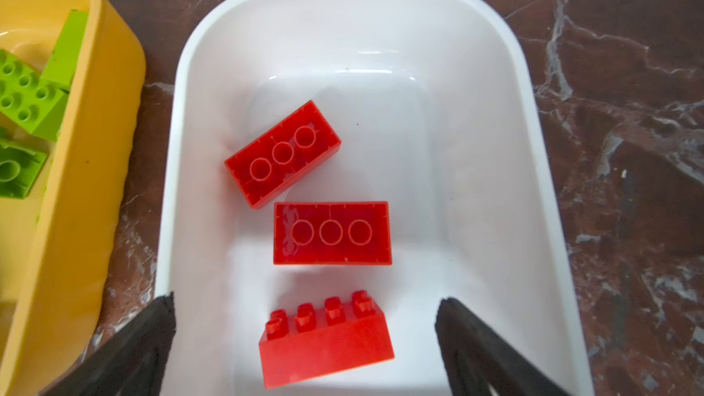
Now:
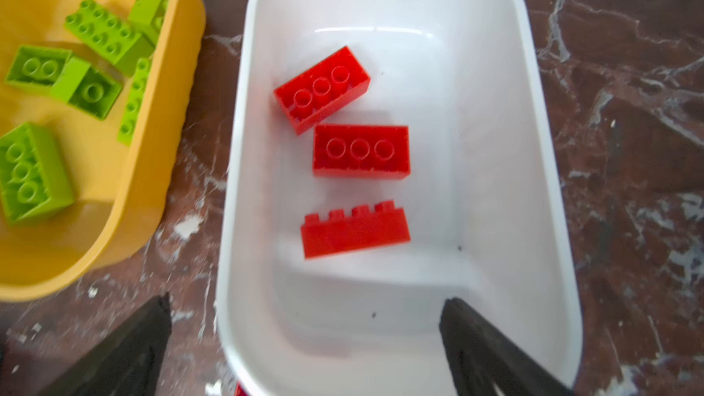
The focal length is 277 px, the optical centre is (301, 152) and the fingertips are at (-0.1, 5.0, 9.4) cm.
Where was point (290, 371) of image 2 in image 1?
out of view
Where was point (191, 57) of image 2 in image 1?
[124, 116]
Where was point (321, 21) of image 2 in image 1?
[280, 67]
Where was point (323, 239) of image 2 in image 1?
[288, 359]
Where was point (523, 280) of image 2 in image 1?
out of view
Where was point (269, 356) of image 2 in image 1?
out of view
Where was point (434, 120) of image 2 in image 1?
[419, 180]
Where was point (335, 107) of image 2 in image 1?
[299, 177]
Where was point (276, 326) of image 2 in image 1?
out of view
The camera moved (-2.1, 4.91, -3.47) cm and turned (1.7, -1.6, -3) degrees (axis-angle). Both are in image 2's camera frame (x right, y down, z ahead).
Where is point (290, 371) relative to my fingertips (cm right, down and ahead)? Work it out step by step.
In image 1: out of view, so can't triangulate
Estimated depth ≈ 13.7 cm
Right of the camera ≈ -0.5 cm
Down from the camera ≈ 10.2 cm
From the fingertips = (right, down, depth) − fingertips = (-0.5, 10.2, 13.7) − (-0.1, 5.0, 9.4) = (-0.4, 5.2, 4.3) cm
If I closed now, would that point be between the fingertips? no
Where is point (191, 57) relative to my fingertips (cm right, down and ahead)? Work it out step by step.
In image 1: (124, 116)
Lens distortion: small
With the camera's turn undone = (124, 116) rotated by (-1.7, 1.6, 3) degrees = (137, 116)
Parallax in y = 116 − 57 = 59 px
Pixels from centre = 116 − 152 = -36 px
Depth = (focal length × move down − pixels from centre × move ahead) / parallax = (277 × 4.91 − (-36) × (-3.47)) / 59 = (1360.07 − 124.92) / 59 = 1235.15 / 59 = 20.9 cm
Right of the camera ≈ -8.4 cm
Down from the camera ≈ -6.8 cm
From the fingertips = (right, down, depth) − fingertips = (-8.4, -6.8, 20.9) − (-0.1, 5.0, 9.4) = (-8.3, -11.8, 11.5) cm
If I closed now, would that point be between the fingertips? no
